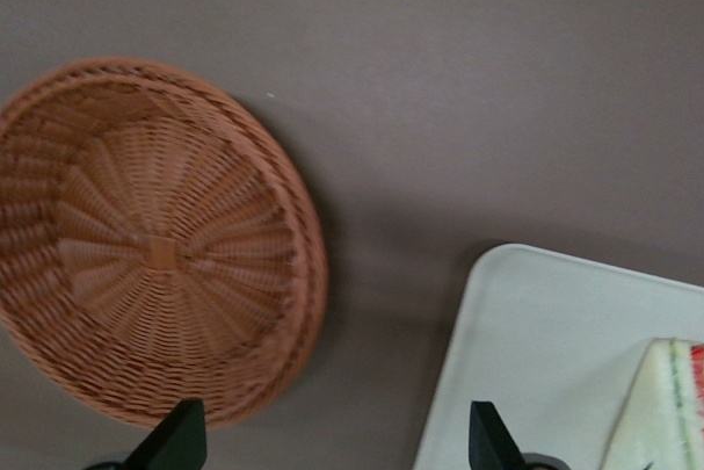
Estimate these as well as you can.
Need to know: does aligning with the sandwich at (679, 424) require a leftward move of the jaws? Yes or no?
No
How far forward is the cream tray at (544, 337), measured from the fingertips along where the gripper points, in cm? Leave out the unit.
19.9
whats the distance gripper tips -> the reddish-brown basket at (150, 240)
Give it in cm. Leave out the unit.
29.1
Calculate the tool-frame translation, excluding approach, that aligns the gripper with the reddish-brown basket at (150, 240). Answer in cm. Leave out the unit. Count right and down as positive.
[-17.8, -3.4]
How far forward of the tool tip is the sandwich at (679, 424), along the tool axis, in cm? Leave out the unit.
14.0
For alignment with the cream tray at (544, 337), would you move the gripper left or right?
right
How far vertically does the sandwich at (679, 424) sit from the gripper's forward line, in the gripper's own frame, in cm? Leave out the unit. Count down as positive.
+8.7
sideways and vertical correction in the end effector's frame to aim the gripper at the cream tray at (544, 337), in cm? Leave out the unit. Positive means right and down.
[+15.3, +4.2]
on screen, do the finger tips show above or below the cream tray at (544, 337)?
Below
